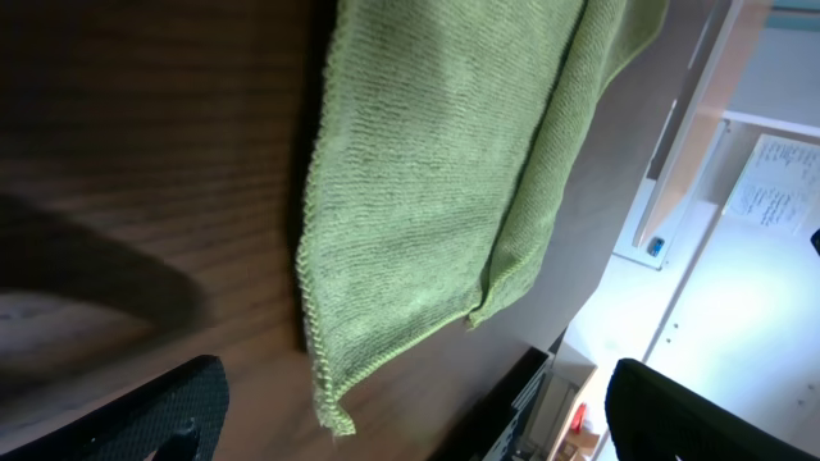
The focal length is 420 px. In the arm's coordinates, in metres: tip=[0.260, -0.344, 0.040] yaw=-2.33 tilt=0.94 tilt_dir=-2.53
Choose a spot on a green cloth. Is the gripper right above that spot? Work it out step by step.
Green cloth: pixel (468, 78)
Where the gripper would land: (265, 283)
Error right in the image ≈ 0.093 m
Error up in the image ≈ 0.039 m
Image right, in the arm's axes = (cos(yaw), sin(yaw)) = (cos(-2.33), sin(-2.33)) = (-0.688, -0.725)
Image up, in the arm's axes = (-sin(yaw), cos(yaw)) = (0.725, -0.688)
Move = error right × image right + error up × image up = 0.093 × (-0.688, -0.725) + 0.039 × (0.725, -0.688) = (-0.036, -0.094) m
New position = tip + move = (0.260, -0.344) + (-0.036, -0.094) = (0.224, -0.438) m
Length of the move = √((-0.036)² + (-0.094)²) = 0.101 m
Lined up (within 0.02 m)? 0.101 ≥ 0.02, so no
